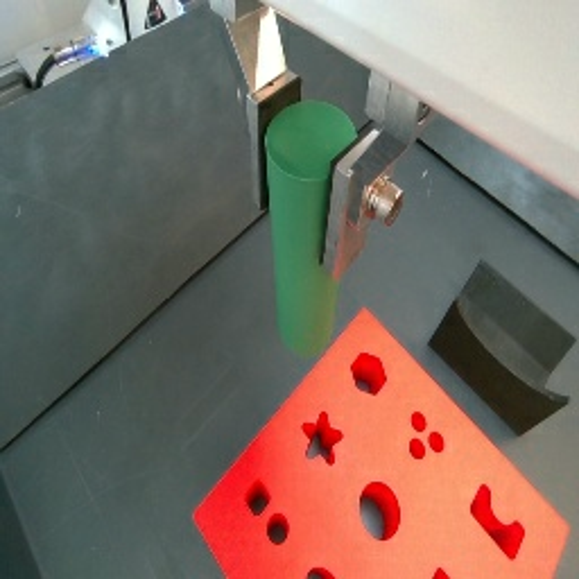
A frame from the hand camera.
**Question:** Distance of the surface at (68, 491) from the lens?
a: 133.6 cm b: 33.9 cm c: 265.5 cm d: 67.3 cm
**Answer:** b

**Question:** depth from camera for the surface at (68, 550)
a: 101.2 cm b: 31.8 cm c: 56.7 cm
**Answer:** b

**Question:** What's the range from the camera to the surface at (363, 154)?
a: 11.1 cm b: 20.0 cm
**Answer:** a

**Question:** I want to know how far the surface at (510, 480) is from the camera.
a: 18.1 cm b: 31.2 cm
**Answer:** b

